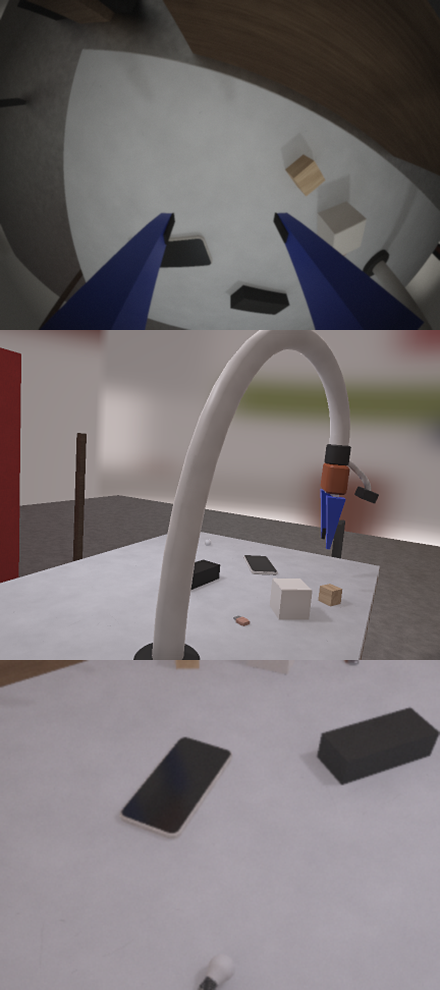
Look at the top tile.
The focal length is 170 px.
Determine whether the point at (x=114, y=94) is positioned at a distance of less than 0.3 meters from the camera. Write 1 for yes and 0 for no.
1

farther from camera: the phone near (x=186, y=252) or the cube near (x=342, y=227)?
The phone.

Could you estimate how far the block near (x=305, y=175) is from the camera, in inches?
7.5 inches.

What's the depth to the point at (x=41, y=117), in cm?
87.5 centimeters.

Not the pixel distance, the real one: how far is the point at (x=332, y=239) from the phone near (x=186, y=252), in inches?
8.9 inches.

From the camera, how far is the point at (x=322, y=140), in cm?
21.0 centimeters.

